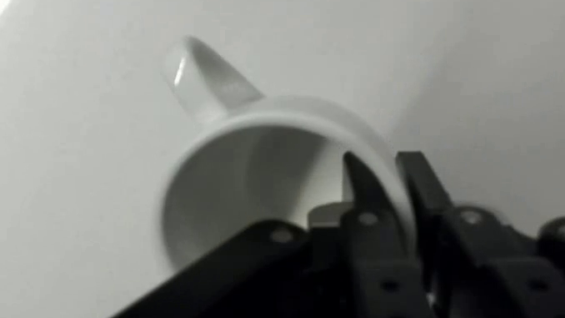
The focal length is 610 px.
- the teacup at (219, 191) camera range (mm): 179
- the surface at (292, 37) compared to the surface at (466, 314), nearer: surface at (466, 314)
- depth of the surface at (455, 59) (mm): 242
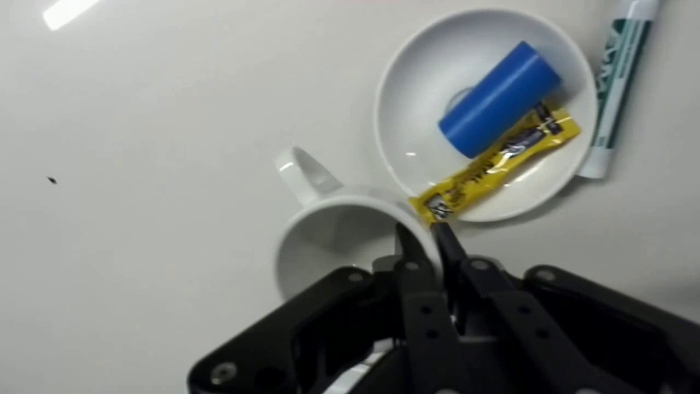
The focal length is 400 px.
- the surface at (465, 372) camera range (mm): 76
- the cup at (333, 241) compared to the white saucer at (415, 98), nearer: cup
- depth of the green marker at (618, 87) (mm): 208
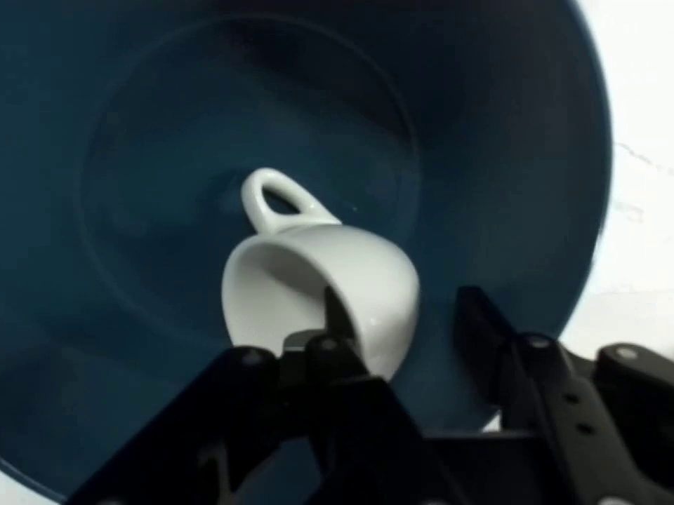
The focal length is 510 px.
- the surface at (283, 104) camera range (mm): 169
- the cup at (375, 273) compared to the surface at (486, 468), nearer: surface at (486, 468)
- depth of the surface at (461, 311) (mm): 165
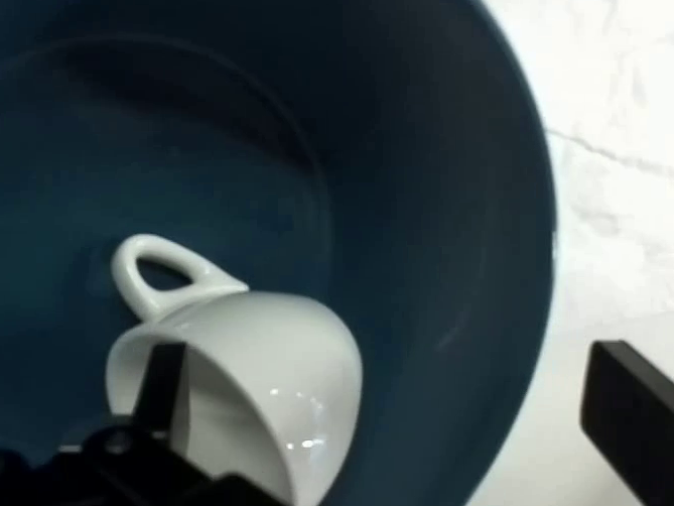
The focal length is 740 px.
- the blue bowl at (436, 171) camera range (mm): 189
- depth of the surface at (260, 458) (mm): 172
